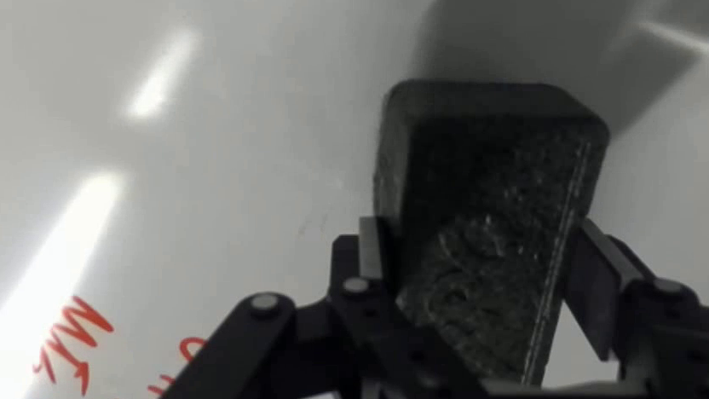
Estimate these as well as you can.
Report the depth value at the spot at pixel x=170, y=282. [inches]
Depth: 7.8 inches.
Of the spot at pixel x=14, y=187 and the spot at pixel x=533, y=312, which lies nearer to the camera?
Going with the spot at pixel x=533, y=312.
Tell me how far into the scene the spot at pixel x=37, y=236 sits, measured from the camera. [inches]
That's 7.5 inches.
